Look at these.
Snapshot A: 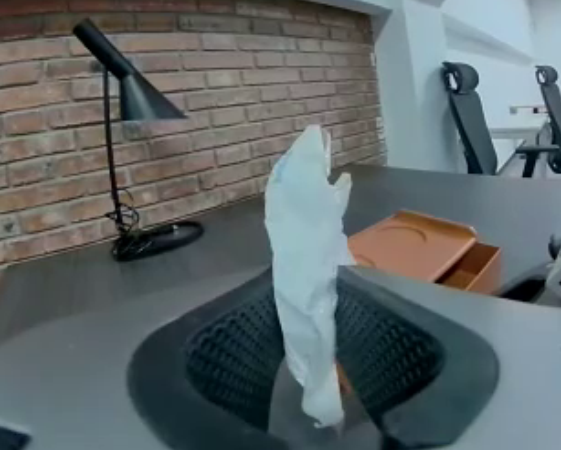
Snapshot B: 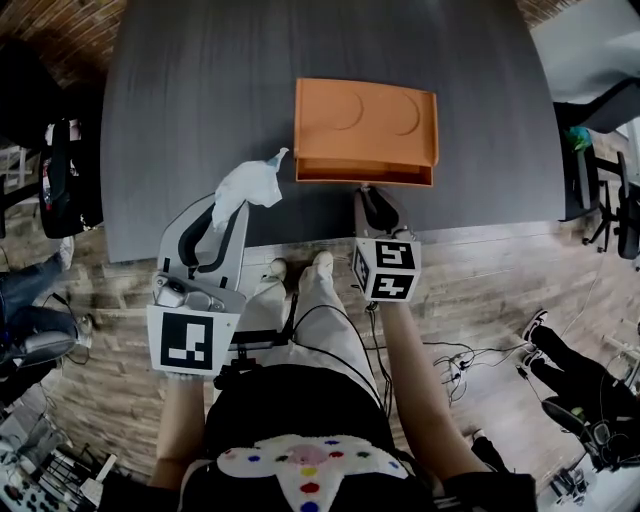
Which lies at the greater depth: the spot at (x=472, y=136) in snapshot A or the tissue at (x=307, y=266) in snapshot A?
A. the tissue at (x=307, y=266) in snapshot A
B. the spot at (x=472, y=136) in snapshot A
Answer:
B.
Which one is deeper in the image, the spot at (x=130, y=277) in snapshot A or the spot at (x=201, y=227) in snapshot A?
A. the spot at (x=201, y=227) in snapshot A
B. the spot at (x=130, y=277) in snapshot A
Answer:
A.
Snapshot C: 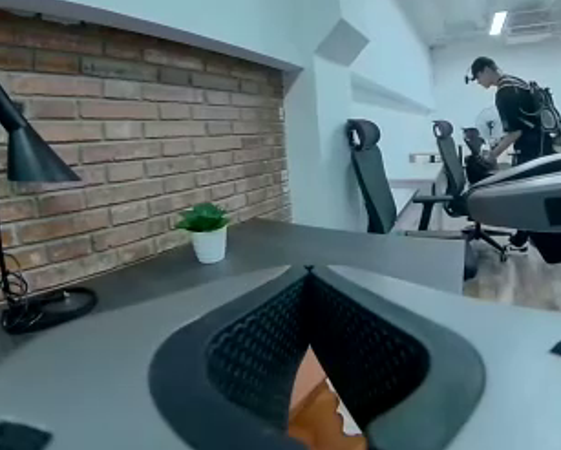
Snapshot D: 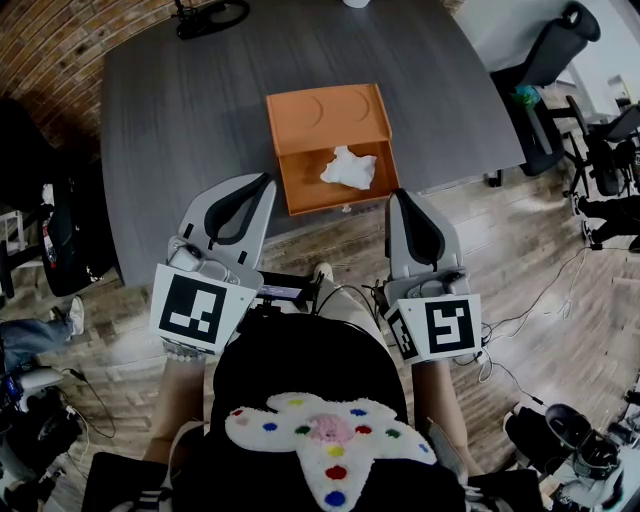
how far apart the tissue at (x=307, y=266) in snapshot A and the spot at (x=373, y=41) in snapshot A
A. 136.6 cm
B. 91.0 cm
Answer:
A.
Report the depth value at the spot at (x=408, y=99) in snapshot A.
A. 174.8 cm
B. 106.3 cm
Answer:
B.
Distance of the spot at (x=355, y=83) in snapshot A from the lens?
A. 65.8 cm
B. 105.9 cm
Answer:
B.
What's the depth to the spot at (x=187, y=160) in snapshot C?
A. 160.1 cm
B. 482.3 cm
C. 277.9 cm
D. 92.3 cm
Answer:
D.
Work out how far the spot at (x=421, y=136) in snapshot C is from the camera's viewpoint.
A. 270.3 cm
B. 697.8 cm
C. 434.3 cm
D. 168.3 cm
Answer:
C.
